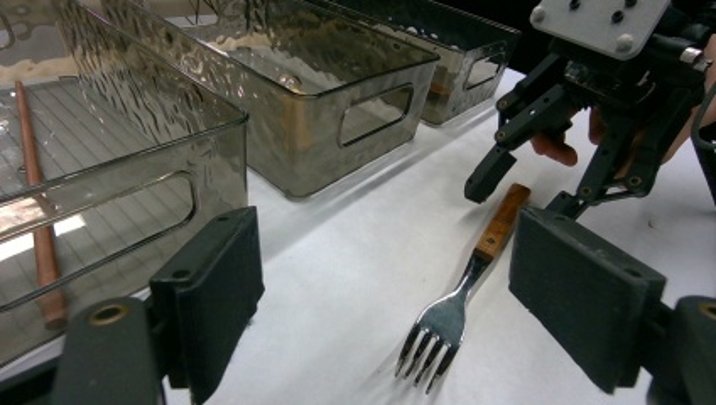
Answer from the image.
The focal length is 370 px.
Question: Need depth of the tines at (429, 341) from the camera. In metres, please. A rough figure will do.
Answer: 0.18 m

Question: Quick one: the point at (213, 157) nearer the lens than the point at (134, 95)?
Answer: yes

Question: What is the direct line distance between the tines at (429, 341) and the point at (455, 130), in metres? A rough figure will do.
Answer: 0.24 m

